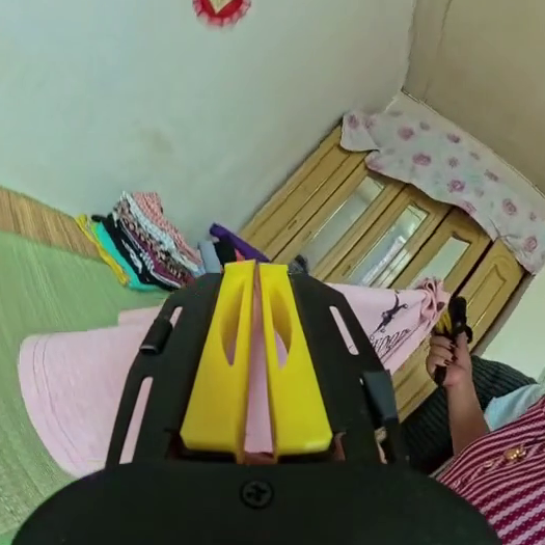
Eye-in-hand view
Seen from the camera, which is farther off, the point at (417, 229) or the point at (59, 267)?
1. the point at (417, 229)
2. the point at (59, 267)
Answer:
1
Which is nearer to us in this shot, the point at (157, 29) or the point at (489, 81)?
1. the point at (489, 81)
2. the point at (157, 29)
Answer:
2
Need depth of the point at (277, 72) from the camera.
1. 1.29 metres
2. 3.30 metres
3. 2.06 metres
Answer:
1
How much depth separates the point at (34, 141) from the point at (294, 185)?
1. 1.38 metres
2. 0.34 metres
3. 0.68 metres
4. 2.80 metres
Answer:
1
